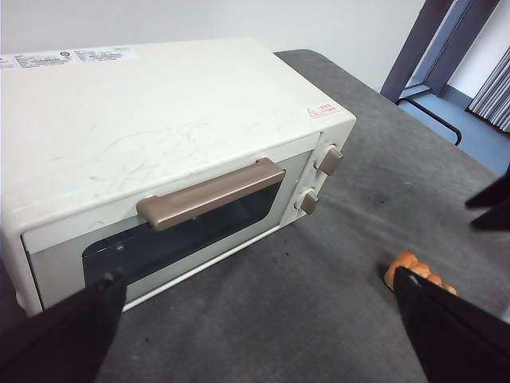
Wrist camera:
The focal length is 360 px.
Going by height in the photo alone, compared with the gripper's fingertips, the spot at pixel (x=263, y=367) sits lower.
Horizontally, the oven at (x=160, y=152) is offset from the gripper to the left.
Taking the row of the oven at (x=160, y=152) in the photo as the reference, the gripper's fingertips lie below it.
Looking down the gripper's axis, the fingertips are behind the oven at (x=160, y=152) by 18.4 centimeters.
